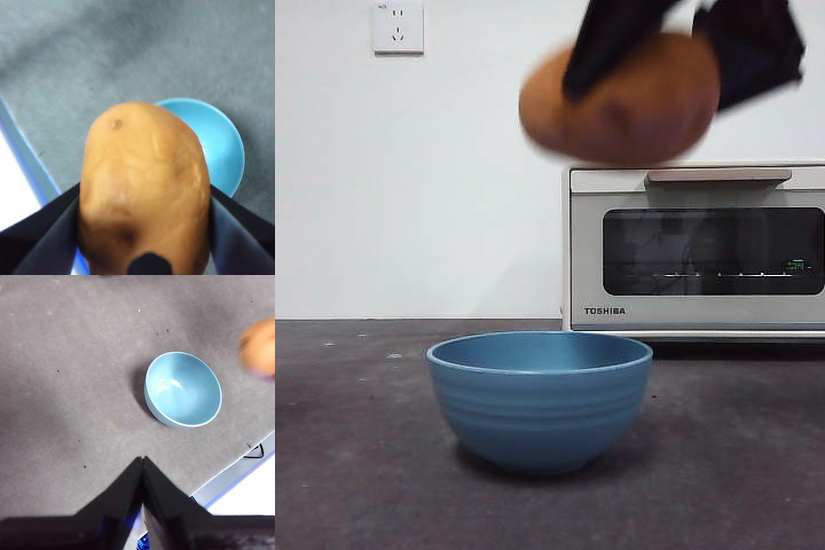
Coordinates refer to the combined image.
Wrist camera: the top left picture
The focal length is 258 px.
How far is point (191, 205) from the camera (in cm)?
9.3
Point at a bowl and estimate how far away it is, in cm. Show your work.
Position in the image: (224, 146)
Opposite edges: (184, 98), (240, 180)
Span in the image = √((240 - 184)² + (180 - 98)²) = 99 px
Real span ≈ 9.6 cm
Distance from the camera = focal length × real span / span in the image = 258 × 9.6 / 99 = 25.0 cm
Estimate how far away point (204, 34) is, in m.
0.346
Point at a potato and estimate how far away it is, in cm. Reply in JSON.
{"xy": [145, 189], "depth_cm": 8.7}
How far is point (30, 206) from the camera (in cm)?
32.1
